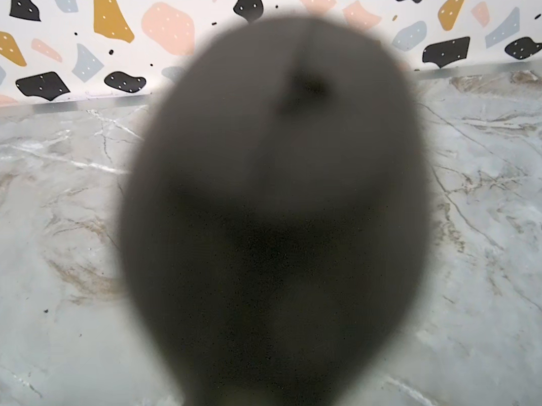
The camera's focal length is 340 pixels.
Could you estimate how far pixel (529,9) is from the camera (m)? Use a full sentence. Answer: The distance from the camera to pixel (529,9) is 0.397m.
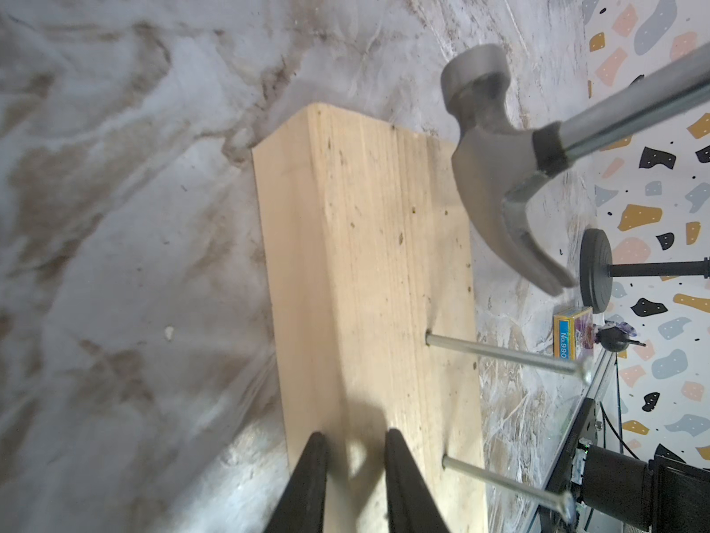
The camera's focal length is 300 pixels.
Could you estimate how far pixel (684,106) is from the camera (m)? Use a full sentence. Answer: The distance from the camera to pixel (684,106) is 0.068m.
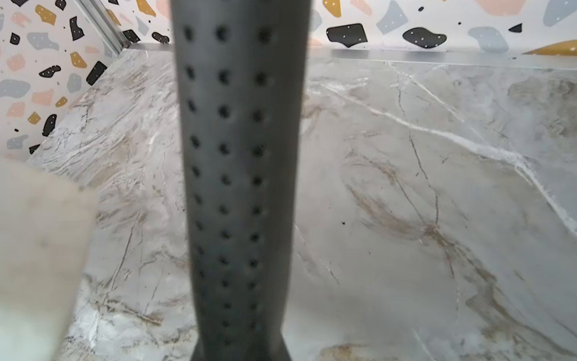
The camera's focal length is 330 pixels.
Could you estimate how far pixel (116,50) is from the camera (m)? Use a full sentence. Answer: The distance from the camera to pixel (116,50) is 0.697m.
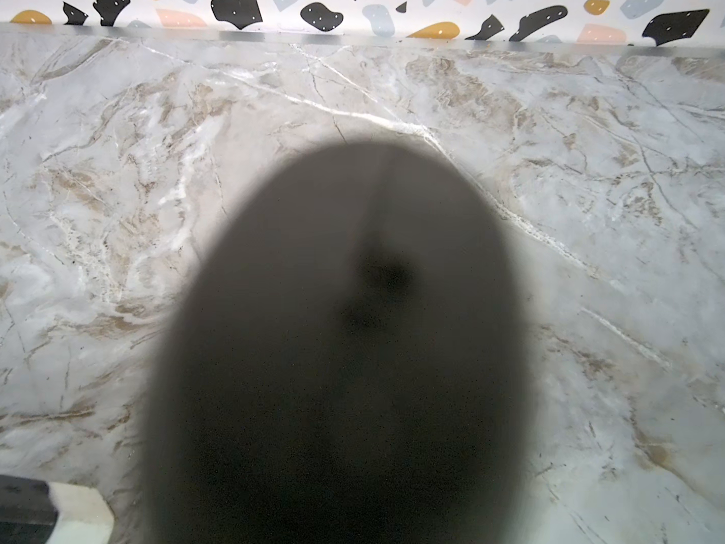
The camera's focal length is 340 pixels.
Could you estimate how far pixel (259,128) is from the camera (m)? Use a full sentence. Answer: The distance from the camera to pixel (259,128) is 0.330m.
